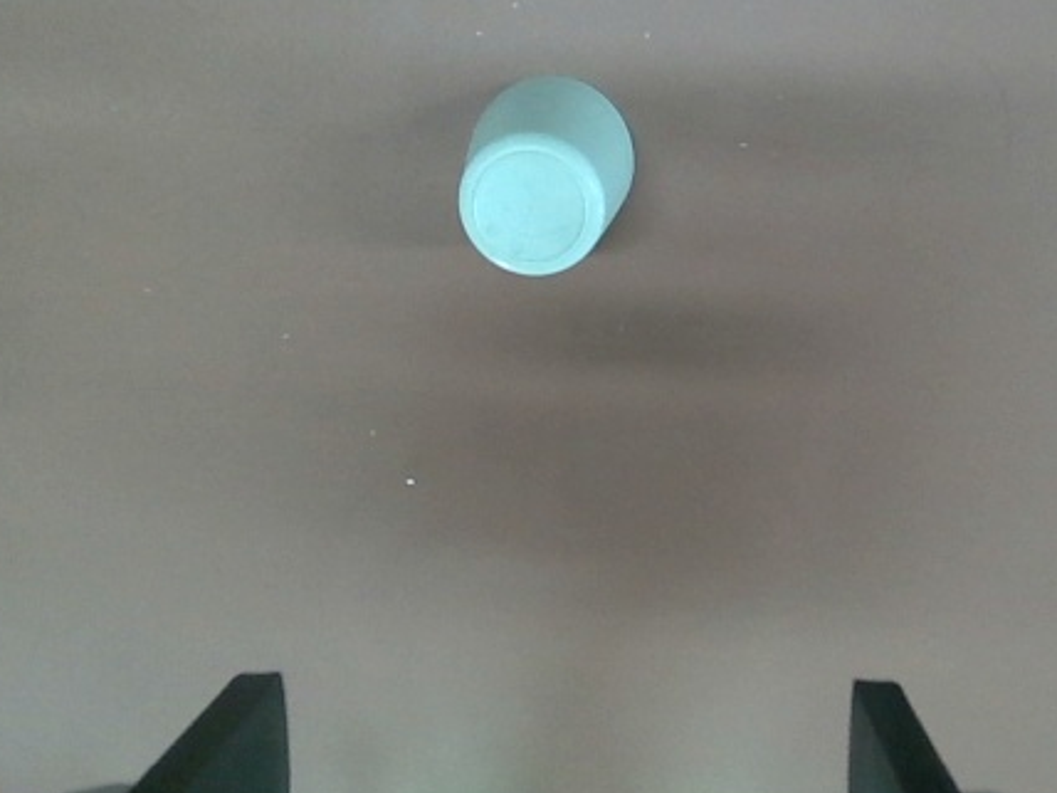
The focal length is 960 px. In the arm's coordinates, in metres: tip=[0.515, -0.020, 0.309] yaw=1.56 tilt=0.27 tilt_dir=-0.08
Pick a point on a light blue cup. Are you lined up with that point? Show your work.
Light blue cup: at (549, 166)
Going straight down, the gripper lands at: (622, 228)
Error right in the picture ≈ -0.025 m
Error up in the picture ≈ 0.047 m
Picture right, in the arm's axes = (cos(yaw), sin(yaw)) = (cos(1.56), sin(1.56)) = (0.011, 1.000)
Picture up, in the arm's axes = (-sin(yaw), cos(yaw)) = (-1.000, 0.011)
Move = error right · picture right + error up · picture up = -0.025 · (0.011, 1.000) + 0.047 · (-1.000, 0.011) = (-0.047, -0.024) m
Goal = tip + move = (0.515, -0.020) + (-0.047, -0.024) = (0.468, -0.044) m
Length of the move = √((-0.047)² + (-0.024)²) = 0.053 m
Lined up (within 0.02 m)? 0.053 ≥ 0.02, so no
